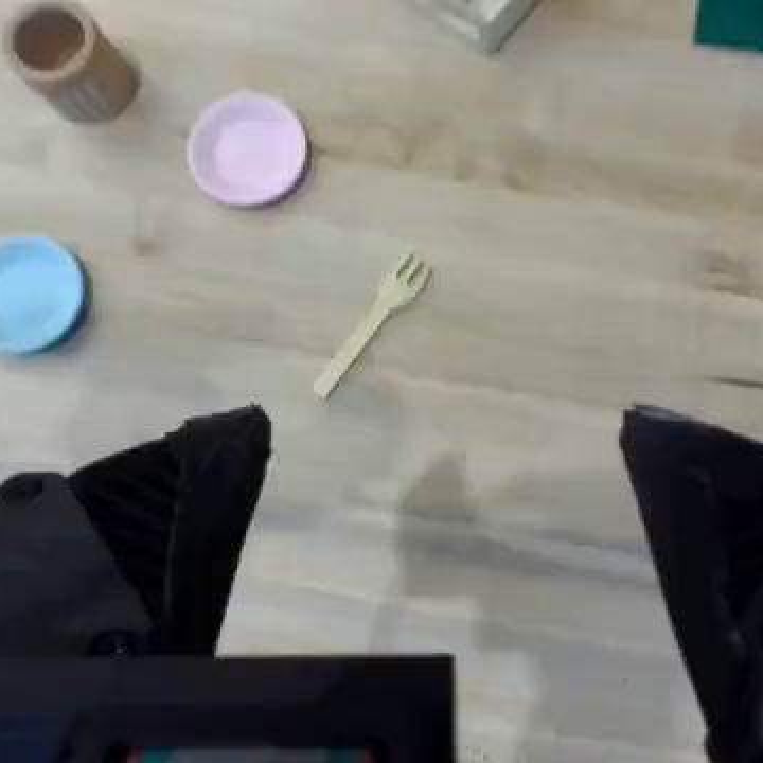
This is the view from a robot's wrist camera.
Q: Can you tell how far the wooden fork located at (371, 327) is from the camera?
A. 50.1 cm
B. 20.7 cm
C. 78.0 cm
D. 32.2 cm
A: A
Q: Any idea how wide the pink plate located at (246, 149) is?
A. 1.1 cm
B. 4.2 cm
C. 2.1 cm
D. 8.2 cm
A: D
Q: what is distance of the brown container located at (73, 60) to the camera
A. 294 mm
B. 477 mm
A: B
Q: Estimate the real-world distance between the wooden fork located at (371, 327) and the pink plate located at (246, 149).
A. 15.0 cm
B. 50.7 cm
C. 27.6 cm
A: A
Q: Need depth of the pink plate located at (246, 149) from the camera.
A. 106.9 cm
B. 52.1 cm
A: B
